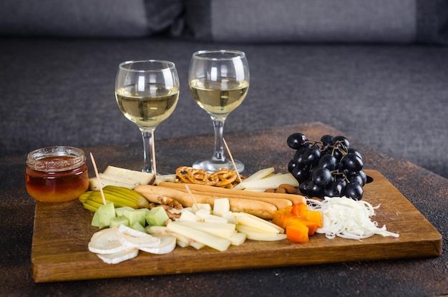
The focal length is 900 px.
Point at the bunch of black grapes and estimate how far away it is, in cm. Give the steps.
Location: (326, 167)
Edge pixels: (287, 142), (363, 185)
Size in the image = √((363 - 287)² + (185 - 142)²) = 87 px
Real size ≈ 10.8 cm
Distance from the camera = focal length × real size / size in the image = 900 × 10.8 / 87 = 111.7 cm
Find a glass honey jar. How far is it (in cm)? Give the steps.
Location: (56, 174)
Edge pixels: (25, 177), (87, 170)
Size in the image = √((87 - 25)² + (177 - 170)²) = 62 px
Real size ≈ 7.6 cm
Distance from the camera = focal length × real size / size in the image = 900 × 7.6 / 62 = 110.3 cm
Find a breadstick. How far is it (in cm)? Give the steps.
Location: (236, 192)
Edge pixels: (159, 184), (305, 200)
Size in the image = √((305 - 159)² + (200 - 184)²) = 147 px
Real size ≈ 17.7 cm
Distance from the camera = focal length × real size / size in the image = 900 × 17.7 / 147 = 108.4 cm
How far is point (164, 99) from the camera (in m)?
1.14
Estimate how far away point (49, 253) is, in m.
0.97
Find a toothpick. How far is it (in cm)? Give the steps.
Location: (98, 178)
Edge pixels: (91, 152), (104, 205)
Size in the image = √((104 - 91)² + (205 - 152)²) = 55 px
Real size ≈ 6.4 cm
Distance from the camera = focal length × real size / size in the image = 900 × 6.4 / 55 = 104.7 cm
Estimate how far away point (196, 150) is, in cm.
134.8
